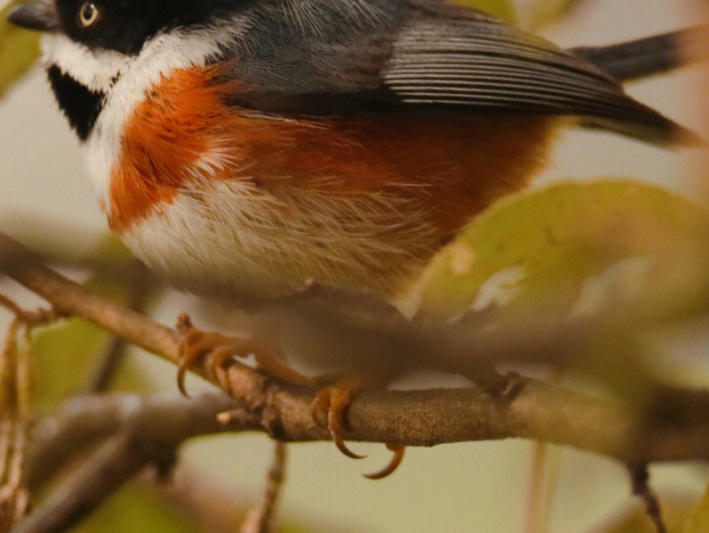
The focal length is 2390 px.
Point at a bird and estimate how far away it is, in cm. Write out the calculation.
Pixel: (306, 107)
Edge pixels: (47, 72), (692, 140)
Span in the image = √((692 − 47)² + (140 − 72)²) = 649 px
Actual span ≈ 5.9 cm
Depth = focal length × actual span ÷ span in the image = 2390 × 5.9 ÷ 649 = 21.7 cm
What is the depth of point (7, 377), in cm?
17.9
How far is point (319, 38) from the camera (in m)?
0.218
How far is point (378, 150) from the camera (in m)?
0.214
